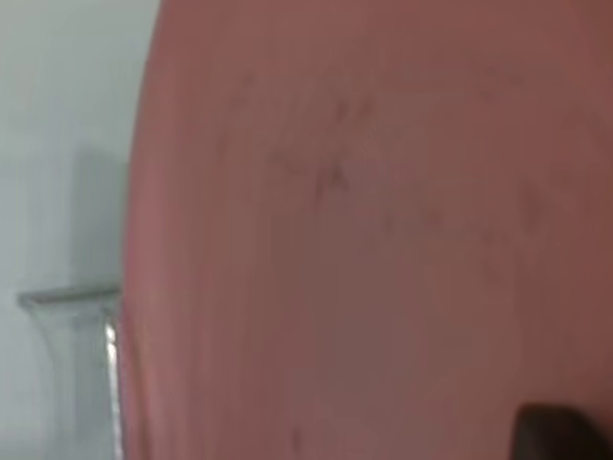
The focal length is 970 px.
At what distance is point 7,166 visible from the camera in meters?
0.321

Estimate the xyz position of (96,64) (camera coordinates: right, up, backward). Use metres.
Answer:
(-0.074, 0.058, -0.340)

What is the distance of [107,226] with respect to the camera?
1.085ft

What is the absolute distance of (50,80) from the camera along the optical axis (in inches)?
13.07

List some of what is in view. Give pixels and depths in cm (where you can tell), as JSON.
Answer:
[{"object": "rack", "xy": [85, 433], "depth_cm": 31.5}, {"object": "plate", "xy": [428, 224]}]

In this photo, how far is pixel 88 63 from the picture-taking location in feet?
1.112

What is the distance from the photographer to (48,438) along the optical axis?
31.0 cm

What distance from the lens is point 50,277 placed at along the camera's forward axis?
0.319m

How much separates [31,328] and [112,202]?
0.052 metres

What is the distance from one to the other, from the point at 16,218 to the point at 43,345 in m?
0.044

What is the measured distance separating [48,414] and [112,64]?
0.124 m

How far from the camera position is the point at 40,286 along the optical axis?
318 mm

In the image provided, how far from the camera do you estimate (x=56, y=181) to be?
1.071 ft

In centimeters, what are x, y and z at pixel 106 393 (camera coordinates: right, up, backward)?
(-6.7, -5.5, -32.0)
